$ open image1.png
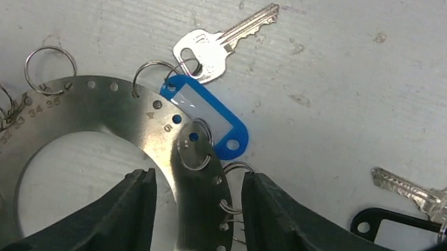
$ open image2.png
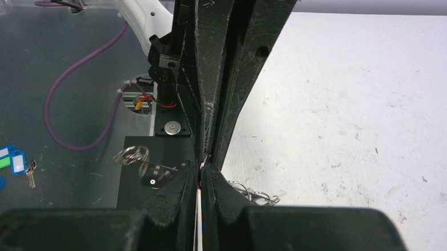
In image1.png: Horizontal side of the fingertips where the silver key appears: right
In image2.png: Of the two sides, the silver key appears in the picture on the left.
